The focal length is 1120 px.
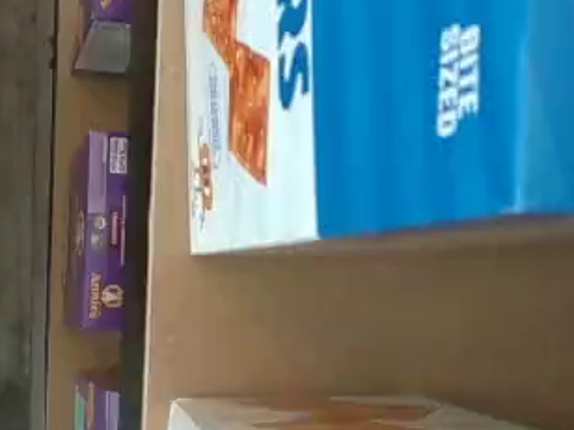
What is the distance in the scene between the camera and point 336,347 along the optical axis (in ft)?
1.093

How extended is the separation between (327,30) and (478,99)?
62 mm

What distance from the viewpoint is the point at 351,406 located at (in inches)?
12.06

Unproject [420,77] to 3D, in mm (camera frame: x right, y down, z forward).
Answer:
(18, -18, 153)

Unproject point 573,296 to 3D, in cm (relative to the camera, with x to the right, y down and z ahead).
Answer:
(8.9, 2.6, 35.3)

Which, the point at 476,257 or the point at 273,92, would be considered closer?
the point at 273,92

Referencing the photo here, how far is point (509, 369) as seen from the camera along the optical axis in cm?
34.6

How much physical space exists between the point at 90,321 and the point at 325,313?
45.3cm

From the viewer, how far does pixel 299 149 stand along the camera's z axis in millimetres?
209

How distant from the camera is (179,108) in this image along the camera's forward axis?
330 millimetres

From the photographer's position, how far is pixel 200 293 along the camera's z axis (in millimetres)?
325

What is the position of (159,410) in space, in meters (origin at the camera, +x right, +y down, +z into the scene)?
(-0.037, 0.056, 0.321)

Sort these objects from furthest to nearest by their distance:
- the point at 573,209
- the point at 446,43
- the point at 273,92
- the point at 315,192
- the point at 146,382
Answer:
1. the point at 146,382
2. the point at 273,92
3. the point at 315,192
4. the point at 446,43
5. the point at 573,209

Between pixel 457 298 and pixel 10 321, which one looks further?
pixel 10 321

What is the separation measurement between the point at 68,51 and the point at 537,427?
0.715 metres

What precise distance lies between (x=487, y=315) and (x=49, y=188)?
0.740 metres

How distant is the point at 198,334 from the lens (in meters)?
0.324

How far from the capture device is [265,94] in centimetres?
23.3

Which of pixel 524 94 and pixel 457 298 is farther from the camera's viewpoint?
pixel 457 298

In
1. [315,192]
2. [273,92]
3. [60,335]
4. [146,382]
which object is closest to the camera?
[315,192]

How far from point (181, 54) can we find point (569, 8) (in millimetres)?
217

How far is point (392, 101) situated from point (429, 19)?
0.016 metres

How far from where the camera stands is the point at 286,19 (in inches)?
8.51
